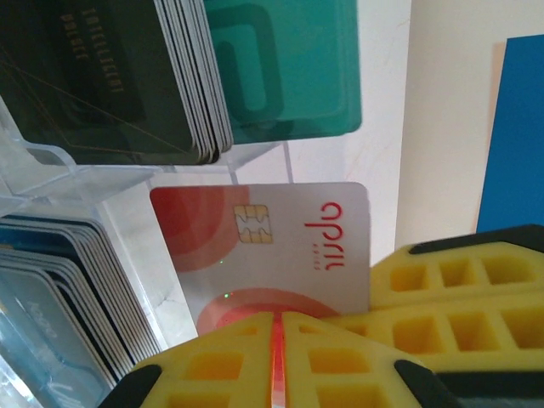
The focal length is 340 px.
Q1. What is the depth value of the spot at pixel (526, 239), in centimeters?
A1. ~9.1 cm.

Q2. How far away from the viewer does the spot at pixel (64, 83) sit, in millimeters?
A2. ~71 mm.

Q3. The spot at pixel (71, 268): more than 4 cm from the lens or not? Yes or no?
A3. Yes.

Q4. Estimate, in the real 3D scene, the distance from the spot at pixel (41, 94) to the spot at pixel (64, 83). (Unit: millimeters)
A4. ~9 mm.

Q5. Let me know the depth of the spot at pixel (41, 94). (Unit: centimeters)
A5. ~7.6 cm.

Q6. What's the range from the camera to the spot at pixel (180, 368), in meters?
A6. ~0.062 m.

